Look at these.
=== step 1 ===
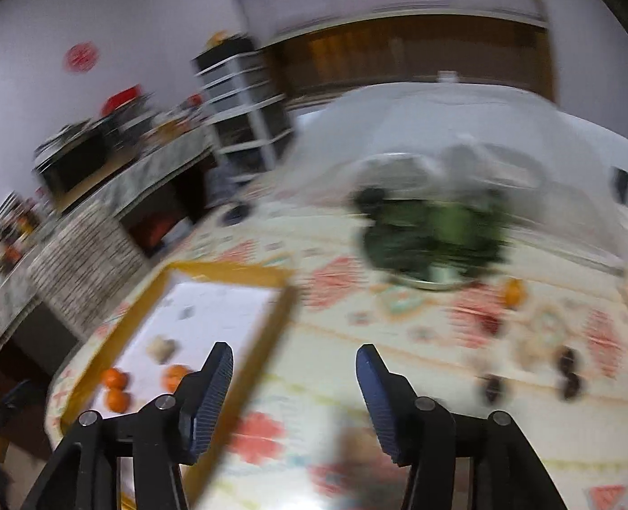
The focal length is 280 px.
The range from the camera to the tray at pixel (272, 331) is 28.2 centimeters.
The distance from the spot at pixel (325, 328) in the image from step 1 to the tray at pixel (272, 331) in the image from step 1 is 5.8 centimeters.
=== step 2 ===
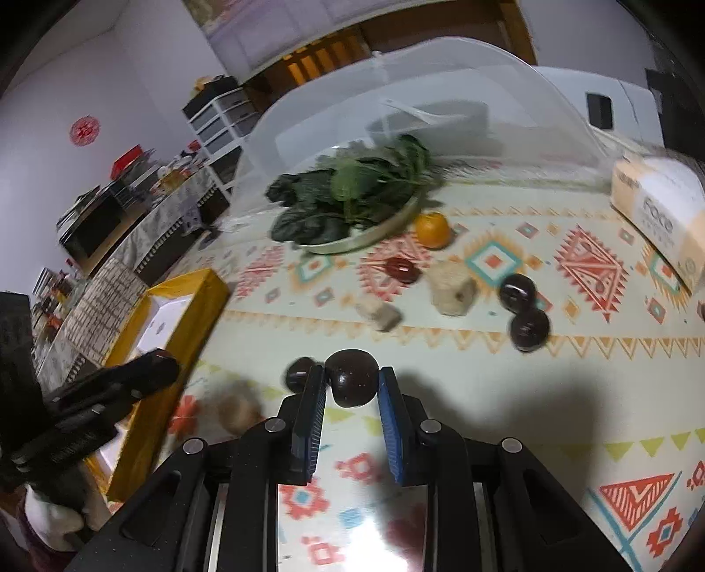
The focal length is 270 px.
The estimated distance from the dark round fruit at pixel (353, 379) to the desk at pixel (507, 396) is 9.5 centimeters.
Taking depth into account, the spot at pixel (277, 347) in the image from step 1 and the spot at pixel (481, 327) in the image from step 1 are 22.3 centimeters apart.
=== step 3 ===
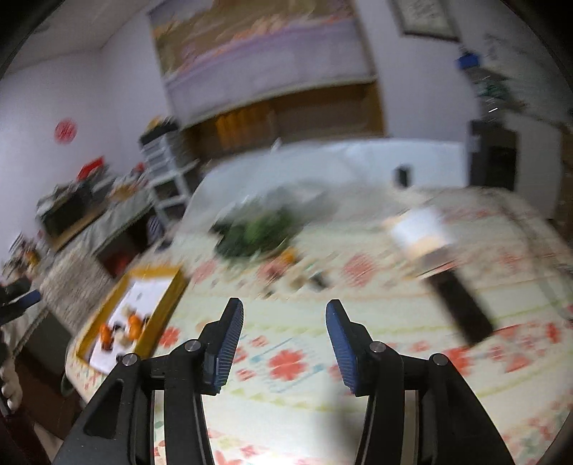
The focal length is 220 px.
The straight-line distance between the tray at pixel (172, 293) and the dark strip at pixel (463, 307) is 56.4 centimeters.
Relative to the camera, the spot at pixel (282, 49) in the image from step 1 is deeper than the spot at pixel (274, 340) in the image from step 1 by 104.1 centimeters.
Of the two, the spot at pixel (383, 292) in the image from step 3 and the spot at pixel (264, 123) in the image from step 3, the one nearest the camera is the spot at pixel (383, 292) in the image from step 3.
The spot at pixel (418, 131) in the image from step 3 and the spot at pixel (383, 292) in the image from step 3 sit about 135.3 centimeters from each other.
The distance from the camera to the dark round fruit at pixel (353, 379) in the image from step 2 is 11.5 centimeters.
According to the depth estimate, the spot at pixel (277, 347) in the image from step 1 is 28.9 centimeters from the camera.
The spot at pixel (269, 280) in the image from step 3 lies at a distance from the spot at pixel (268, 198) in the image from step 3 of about 27.1 centimeters.
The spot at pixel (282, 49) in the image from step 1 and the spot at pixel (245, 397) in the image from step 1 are 176.9 centimeters apart.
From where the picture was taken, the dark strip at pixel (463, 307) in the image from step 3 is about 25.0 centimeters away.
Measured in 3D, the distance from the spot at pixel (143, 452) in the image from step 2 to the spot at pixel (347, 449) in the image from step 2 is 22.0 centimeters.
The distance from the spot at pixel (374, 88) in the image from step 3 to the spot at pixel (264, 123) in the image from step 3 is 84.0 centimeters.
